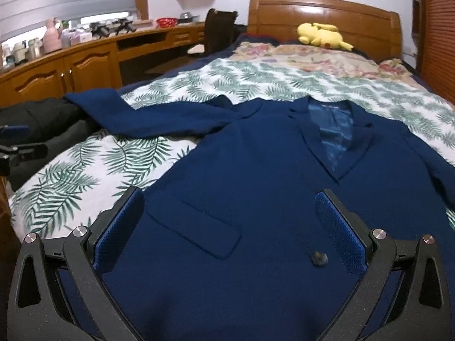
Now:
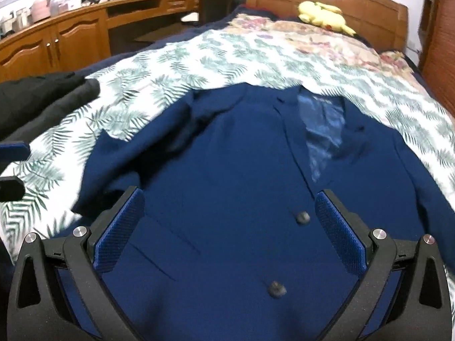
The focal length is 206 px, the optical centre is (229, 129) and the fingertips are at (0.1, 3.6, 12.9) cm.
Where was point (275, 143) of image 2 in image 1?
[294, 142]
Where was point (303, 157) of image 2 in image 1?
[321, 151]
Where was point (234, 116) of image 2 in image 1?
[253, 123]
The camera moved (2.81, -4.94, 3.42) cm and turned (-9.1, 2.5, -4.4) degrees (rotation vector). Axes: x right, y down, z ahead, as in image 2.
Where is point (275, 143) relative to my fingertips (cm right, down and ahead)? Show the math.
Same point in image 1: (294, 142)
Lens distortion: small
With the camera's turn undone = (294, 142) rotated by (9.1, -2.5, 4.4) degrees = (284, 114)
Parallax in y = 114 - 143 = -29 px
Pixels from centre = 114 - 129 = -15 px
Depth = (focal length * move down - pixels from centre * move ahead) / parallax = (206 * (-4.94) - (-15) * 3.42) / (-29) = (-1017.64 - (-51.3)) / (-29) = -966.34 / (-29) = 33.3 cm
Right of the camera = (x - centre x) * depth / focal length = (275 - 229) * 33.3 / 206 = 7.4 cm
Down from the camera = (y - centre y) * depth / focal length = (143 - 129) * 33.3 / 206 = 2.3 cm
Offset = (right, down, depth) - fingertips = (7.4, 2.3, 33.3) - (0.1, 3.6, 12.9) = (7.3, -1.3, 20.4) cm
Between the fingers? no
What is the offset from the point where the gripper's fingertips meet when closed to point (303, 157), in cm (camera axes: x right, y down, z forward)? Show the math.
Same point in image 1: (321, 151)
Lens distortion: small
With the camera's turn undone = (321, 151) rotated by (9.1, -2.5, 4.4) degrees = (309, 125)
Parallax in y = 125 - 157 = -32 px
Pixels from centre = 125 - 129 = -4 px
Depth = (focal length * move down - pixels from centre * move ahead) / parallax = (206 * (-4.94) - (-4) * 3.42) / (-32) = (-1017.64 - (-13.68)) / (-32) = -1003.96 / (-32) = 31.4 cm
Right of the camera: about 11.9 cm
Down from the camera: about 4.5 cm
Offset = (right, down, depth) - fingertips = (11.9, 4.5, 31.4) - (0.1, 3.6, 12.9) = (11.8, 0.9, 18.5) cm
Between the fingers? no
